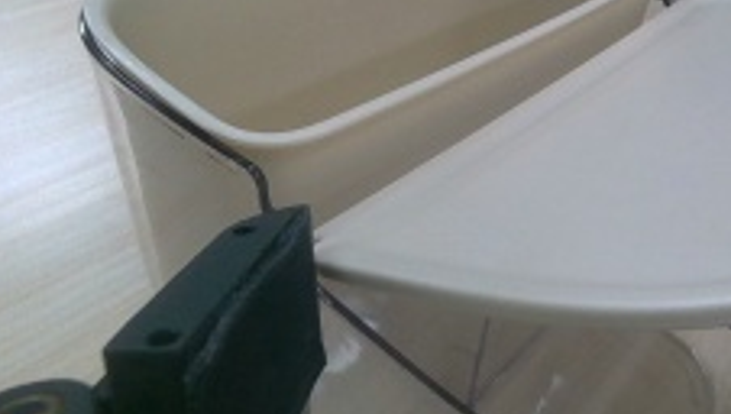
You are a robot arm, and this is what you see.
Input: How far off is the cream container at (370, 24) from the point at (40, 101) (cm)? Spell it out.
Output: twenty-two centimetres
Input: how about the cream container at (370, 24), is it farther than 14 centimetres from the camera
(yes/no)
Output: yes
Input: Any idea how far the point at (603, 21) is from the point at (185, 182) (cm)? Spell it out.
Output: eleven centimetres
Input: Is it the case that the point at (179, 150) is closer to the camera than the point at (8, 176)? (yes/no)
Output: yes
Input: How far back from the lens is the point at (603, 21) (cm)? Spell it out.
Output: seventeen centimetres
